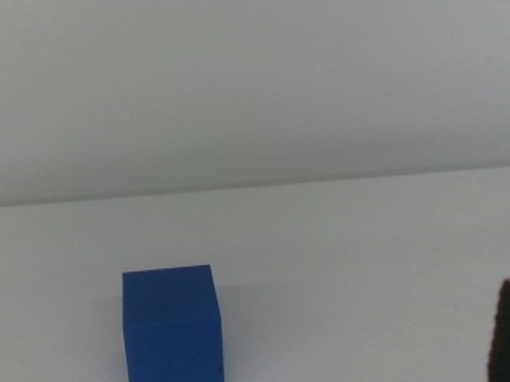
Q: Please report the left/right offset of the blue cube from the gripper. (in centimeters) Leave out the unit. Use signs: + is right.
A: -0.7
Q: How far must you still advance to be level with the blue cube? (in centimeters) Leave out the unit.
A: 20.2
